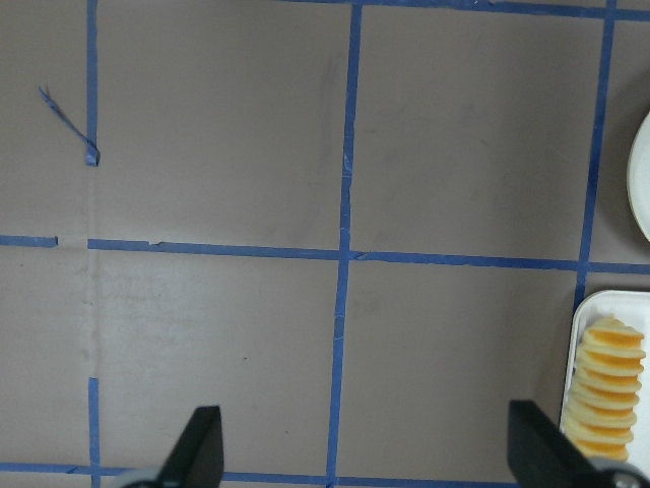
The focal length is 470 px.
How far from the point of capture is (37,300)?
465 mm

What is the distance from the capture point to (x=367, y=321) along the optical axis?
0.473m

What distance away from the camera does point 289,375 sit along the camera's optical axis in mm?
479

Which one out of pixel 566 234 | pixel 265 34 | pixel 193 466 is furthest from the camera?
pixel 566 234

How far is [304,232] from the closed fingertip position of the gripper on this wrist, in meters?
0.310

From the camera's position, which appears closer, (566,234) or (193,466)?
(193,466)

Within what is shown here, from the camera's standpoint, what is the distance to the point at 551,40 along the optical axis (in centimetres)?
44.1

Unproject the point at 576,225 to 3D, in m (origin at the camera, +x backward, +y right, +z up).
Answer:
(-0.463, 0.245, 0.019)

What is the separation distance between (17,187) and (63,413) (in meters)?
0.230

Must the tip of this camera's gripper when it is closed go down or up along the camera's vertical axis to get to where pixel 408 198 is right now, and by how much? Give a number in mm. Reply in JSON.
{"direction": "up", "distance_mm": 102}

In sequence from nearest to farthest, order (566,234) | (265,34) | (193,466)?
(193,466) < (265,34) < (566,234)

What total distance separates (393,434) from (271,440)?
4.97 inches

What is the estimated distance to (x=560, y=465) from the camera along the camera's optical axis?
0.367ft

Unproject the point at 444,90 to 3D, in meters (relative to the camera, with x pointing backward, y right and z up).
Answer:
(-0.445, 0.110, 0.144)

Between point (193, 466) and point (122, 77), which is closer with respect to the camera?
point (193, 466)

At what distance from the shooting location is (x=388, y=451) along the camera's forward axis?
1.612ft

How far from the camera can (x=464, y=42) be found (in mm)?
440

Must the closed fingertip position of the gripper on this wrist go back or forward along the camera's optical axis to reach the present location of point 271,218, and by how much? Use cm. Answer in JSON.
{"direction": "forward", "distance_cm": 29.8}

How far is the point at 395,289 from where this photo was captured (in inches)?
18.48

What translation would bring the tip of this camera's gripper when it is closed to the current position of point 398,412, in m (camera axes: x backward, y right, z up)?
(-0.326, 0.062, -0.115)

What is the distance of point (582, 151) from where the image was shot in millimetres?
454

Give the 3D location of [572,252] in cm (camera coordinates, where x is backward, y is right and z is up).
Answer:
(-46.7, 24.2, -0.8)

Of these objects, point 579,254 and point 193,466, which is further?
point 579,254

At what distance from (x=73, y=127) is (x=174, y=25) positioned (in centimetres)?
13.4

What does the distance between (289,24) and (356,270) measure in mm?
239

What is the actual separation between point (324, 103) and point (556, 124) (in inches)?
8.74

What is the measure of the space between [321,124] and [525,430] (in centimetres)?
36.2
